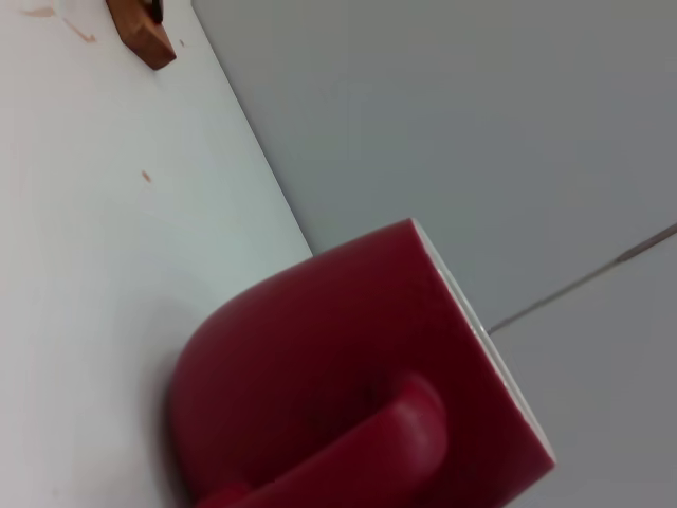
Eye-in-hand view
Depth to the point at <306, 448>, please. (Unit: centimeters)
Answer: 15.1
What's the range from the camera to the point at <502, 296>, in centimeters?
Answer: 44.0
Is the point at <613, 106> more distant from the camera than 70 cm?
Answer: No.
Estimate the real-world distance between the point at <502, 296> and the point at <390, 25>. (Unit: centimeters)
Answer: 22.6
